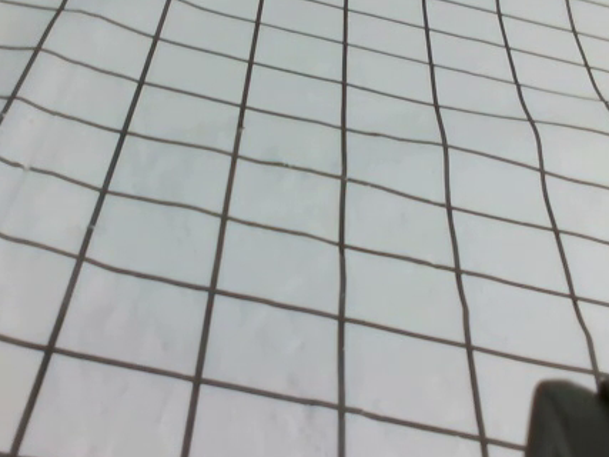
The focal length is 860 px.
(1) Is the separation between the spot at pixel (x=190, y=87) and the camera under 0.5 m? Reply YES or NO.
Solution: YES
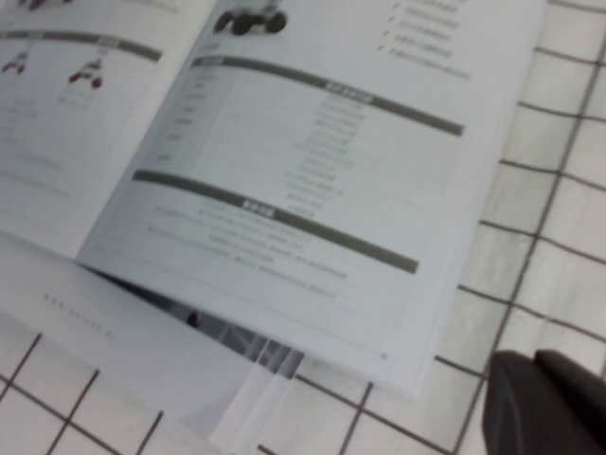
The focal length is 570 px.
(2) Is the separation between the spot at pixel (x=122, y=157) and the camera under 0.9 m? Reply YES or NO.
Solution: YES
